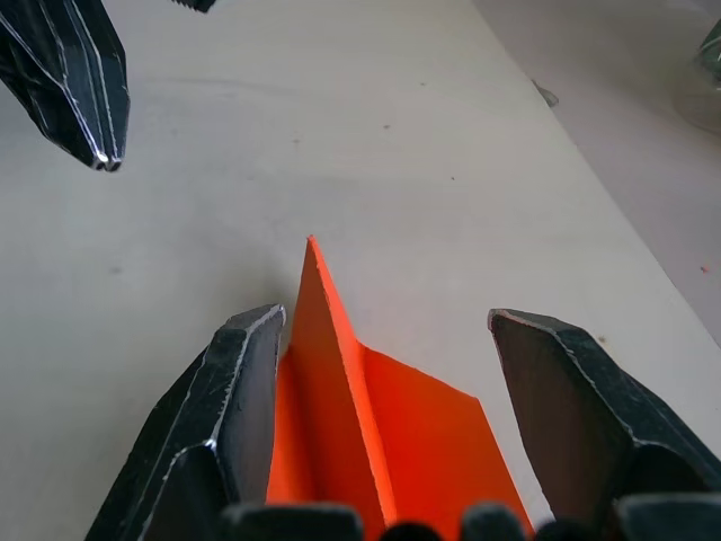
Find which of the point at <80, 102> and the point at <249, 382> lies farther from the camera. point at <80, 102>
in the picture how much farther away the point at <49, 30> is than the point at <261, 490>
I need it in centimetres. Leave out the unit. 3.0
Tell me whether the point at <519, 414> is closer to the camera than the point at <205, 381>. nope
Please determine how far apart the point at <519, 414> and the point at <249, 382> are. I need it in centimetres. Leave out the unit. 5.7
I want to know how far the point at <629, 384> is from the camera. I need it in centimetres. Leave out the unit. 6.7
Q: distance between the point at <49, 30> and the point at <629, 384> in centimetres? Leave out the unit. 14.4
